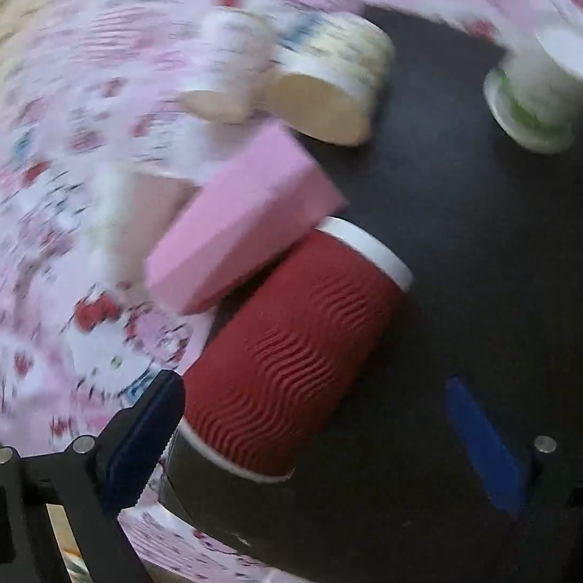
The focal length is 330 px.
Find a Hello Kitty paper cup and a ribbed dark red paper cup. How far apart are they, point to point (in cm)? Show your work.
Hello Kitty paper cup: pixel (328, 77), depth ≈ 14.9 cm
Ribbed dark red paper cup: pixel (272, 378), depth ≈ 14.3 cm
Difference in the image plane ≈ 15.2 cm
Depth difference = 14.9 - 14.3 = 0.6 cm
Distance = √(difference in the image plane² + depth difference²) = √(15.2² + 0.6²) = 15.2 cm
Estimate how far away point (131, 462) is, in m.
0.065
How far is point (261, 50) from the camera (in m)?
0.184
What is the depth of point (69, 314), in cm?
24.7
